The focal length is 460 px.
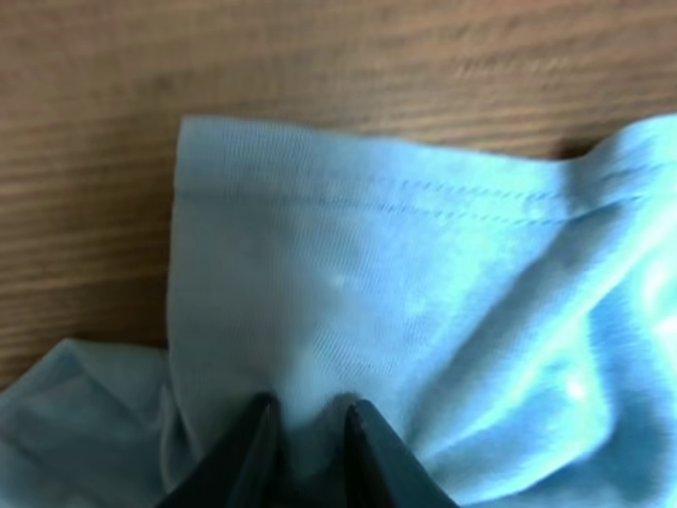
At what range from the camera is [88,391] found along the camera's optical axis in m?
0.094

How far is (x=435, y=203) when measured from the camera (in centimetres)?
10.0

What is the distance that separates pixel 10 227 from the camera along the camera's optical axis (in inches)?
3.69

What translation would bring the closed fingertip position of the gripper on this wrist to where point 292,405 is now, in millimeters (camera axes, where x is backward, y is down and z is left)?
(-1, -2, 4)

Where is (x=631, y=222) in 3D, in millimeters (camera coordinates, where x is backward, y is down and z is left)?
(-100, -7, -62)

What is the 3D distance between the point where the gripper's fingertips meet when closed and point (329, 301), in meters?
0.024

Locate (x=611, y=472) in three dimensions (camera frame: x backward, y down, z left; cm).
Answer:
(-10.7, 5.0, -6.2)

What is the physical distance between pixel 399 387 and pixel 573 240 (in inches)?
1.94

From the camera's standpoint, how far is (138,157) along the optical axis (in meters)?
0.096

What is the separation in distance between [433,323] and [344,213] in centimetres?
3.1

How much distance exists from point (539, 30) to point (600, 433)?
0.304 feet

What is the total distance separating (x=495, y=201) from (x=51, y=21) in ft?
0.336

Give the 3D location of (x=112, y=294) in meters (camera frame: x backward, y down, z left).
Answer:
(-0.097, 0.009, 0.049)

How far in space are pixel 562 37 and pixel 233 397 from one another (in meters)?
0.109

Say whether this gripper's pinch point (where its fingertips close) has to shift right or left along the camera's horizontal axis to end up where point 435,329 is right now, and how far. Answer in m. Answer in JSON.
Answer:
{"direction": "right", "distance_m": 0.027}

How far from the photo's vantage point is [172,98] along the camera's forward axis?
0.097 metres

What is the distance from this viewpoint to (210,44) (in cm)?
9.7

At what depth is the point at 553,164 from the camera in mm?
104

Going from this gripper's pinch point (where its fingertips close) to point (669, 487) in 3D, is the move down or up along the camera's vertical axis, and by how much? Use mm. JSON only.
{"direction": "down", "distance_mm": 18}

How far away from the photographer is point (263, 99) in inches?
3.90

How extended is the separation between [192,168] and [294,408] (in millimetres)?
55

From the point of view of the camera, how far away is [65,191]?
9.5 cm
